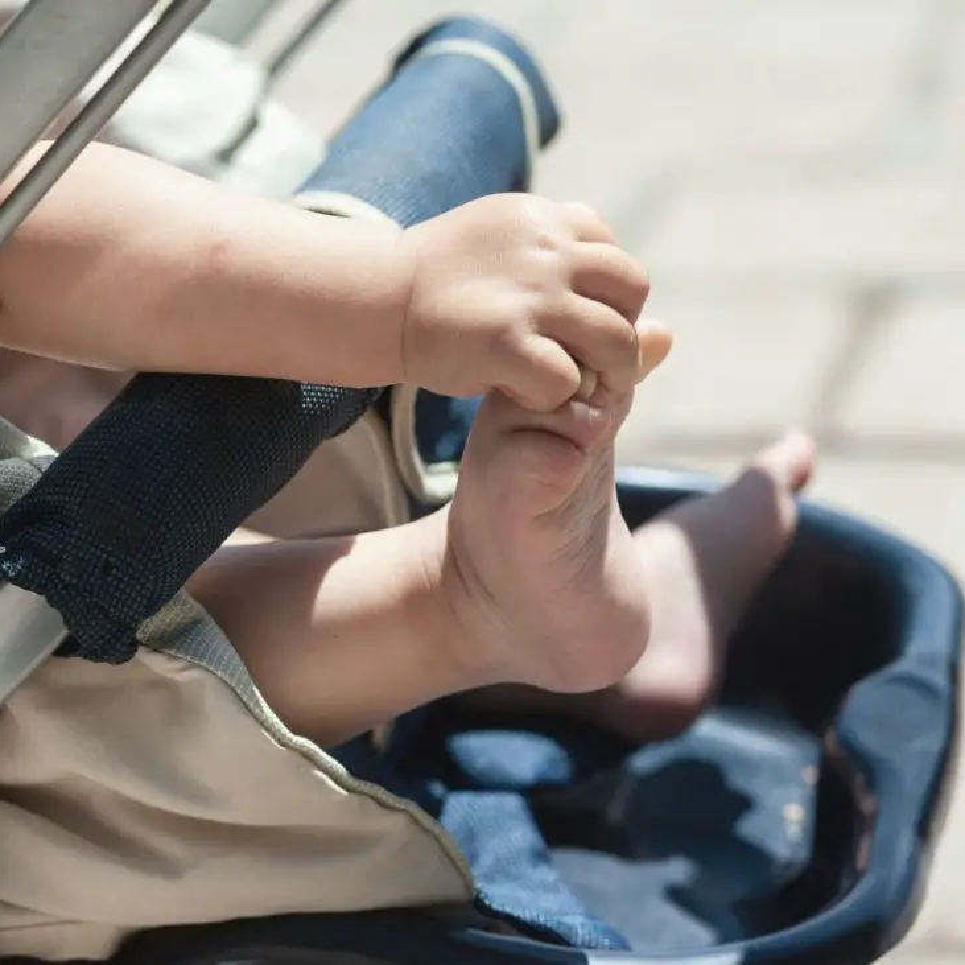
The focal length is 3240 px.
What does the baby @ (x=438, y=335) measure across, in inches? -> About 7.4in.
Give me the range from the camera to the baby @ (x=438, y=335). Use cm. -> About 104.3cm.
